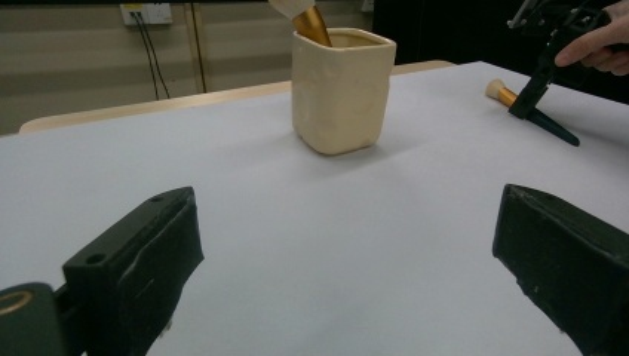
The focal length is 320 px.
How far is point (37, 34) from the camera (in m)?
1.06
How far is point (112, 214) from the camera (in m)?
0.25
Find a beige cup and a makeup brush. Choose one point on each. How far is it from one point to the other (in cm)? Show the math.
Beige cup: at (341, 71), depth: about 27.9 cm
Makeup brush: at (313, 27), depth: about 30.0 cm
Difference in the image plane: about 5.4 cm
Depth difference = 30.0 - 27.9 = 2.1 cm
Straight-line distance = sqrt(difference in the image plane^2 + depth difference^2) = sqrt(5.4^2 + 2.1^2) = 5.8 cm
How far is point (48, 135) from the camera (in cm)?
34.4
